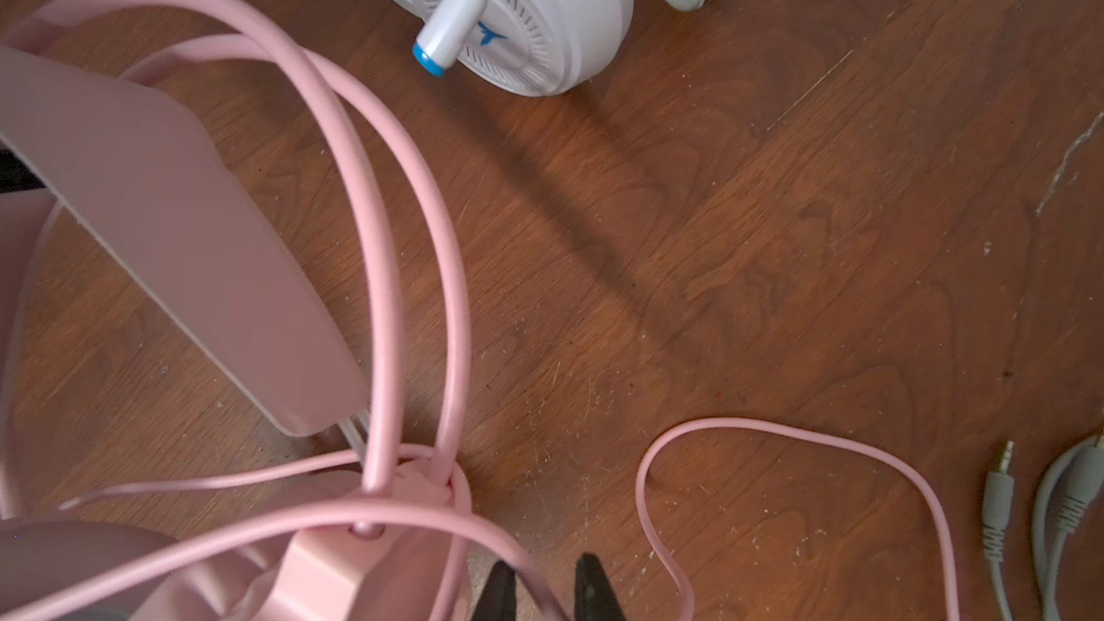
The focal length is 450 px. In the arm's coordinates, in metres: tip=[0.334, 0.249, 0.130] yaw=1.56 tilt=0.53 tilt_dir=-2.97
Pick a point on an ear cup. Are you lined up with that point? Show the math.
Ear cup: at (547, 35)
Where the gripper would land: (567, 453)
Error right in the picture ~ -0.004 m
Error up in the picture ~ 0.154 m
Picture right, in the arm's axes = (cos(yaw), sin(yaw)) = (cos(1.56), sin(1.56)) = (0.011, 1.000)
Picture up, in the arm's axes = (-sin(yaw), cos(yaw)) = (-1.000, 0.011)
Move = error right * picture right + error up * picture up = -0.004 * (0.011, 1.000) + 0.154 * (-1.000, 0.011) = (-0.154, -0.002) m
New position = tip + move = (0.334, 0.249) + (-0.154, -0.002) = (0.180, 0.247) m
Length of the move = sqrt((-0.154)**2 + (-0.002)**2) = 0.154 m
Lined up (within 0.02 m)? 0.154 >= 0.02, so no
